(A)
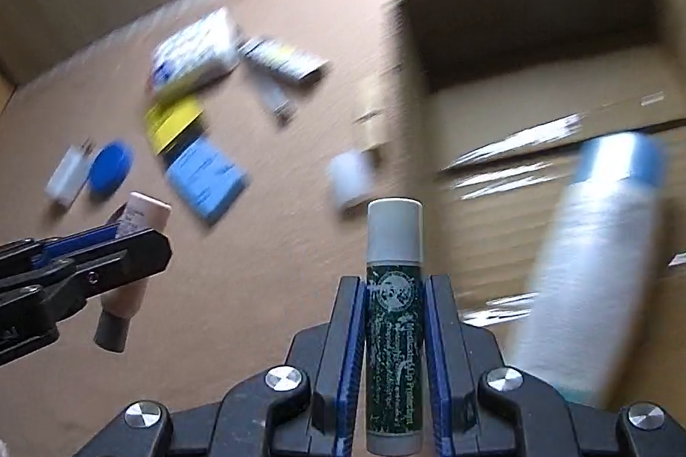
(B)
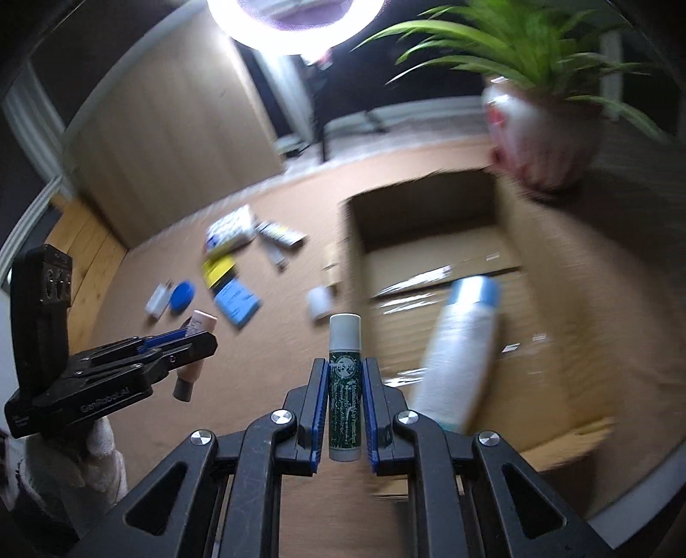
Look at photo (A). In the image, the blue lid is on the right.
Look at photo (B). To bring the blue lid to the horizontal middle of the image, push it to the left.
